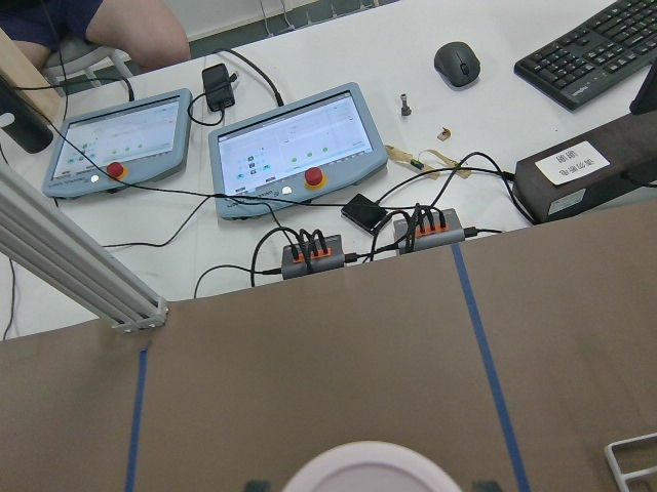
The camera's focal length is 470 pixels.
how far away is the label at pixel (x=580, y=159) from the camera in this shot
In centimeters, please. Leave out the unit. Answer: 64.3
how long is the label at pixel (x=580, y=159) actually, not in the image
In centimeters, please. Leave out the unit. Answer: 7.9
